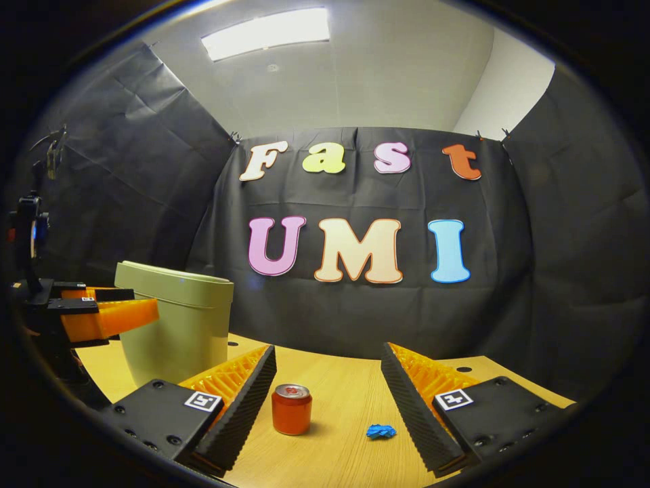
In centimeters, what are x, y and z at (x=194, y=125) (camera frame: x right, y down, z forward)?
(-85.5, -93.2, 108.3)

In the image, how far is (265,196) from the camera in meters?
1.078

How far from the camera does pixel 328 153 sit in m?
1.091

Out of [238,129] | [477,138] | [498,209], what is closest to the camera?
[498,209]

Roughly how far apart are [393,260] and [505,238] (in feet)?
1.723

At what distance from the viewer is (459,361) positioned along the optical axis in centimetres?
58.2

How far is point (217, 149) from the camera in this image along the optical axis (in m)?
1.202

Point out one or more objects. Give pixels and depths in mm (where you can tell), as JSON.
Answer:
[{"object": "clamp", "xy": [235, 137]}, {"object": "wooden table", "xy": [337, 454]}, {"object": "bin", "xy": [178, 325], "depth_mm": 235}, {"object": "small blue crumpled paper", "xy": [381, 432]}, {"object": "orange can", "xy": [292, 408], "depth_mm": 228}]

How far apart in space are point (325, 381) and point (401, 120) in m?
2.448

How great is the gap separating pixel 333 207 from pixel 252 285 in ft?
1.713

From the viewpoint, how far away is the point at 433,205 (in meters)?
0.845

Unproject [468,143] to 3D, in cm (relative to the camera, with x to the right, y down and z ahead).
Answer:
(78.0, -66.1, 92.4)

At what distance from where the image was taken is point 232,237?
1.032 m

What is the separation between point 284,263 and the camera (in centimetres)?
91.2

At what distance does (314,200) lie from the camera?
99.0 centimetres

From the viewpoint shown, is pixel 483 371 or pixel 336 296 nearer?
pixel 483 371

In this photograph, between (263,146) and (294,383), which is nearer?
(294,383)

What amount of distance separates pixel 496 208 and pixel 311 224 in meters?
0.844
